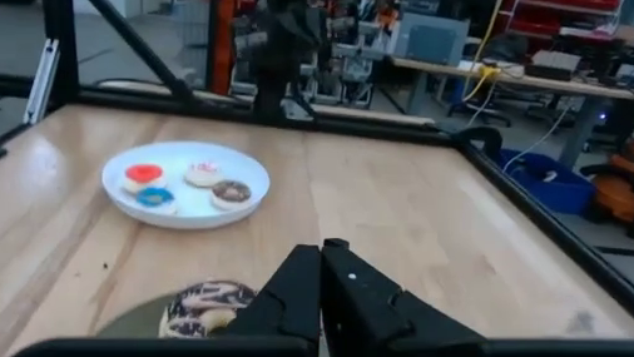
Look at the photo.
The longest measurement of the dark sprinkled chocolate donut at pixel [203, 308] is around 7 centimetres.
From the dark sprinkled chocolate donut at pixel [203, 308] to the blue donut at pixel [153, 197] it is 19 centimetres.
